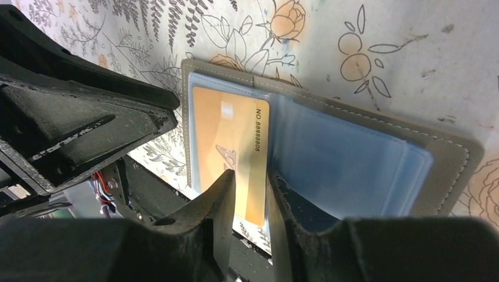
Tell me the along-axis distance from the gripper's tips to the gold-tan card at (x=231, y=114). No need to be exact.
3 centimeters
how far to the card holder at (x=356, y=170) from the fingertips
No need to be exact.
6 centimeters
How far are the pincers' tips from the floral cloth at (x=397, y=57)? No need to be exact.
9 centimeters
In the photo, does the gold-tan card appear to the left of the hand?
Yes
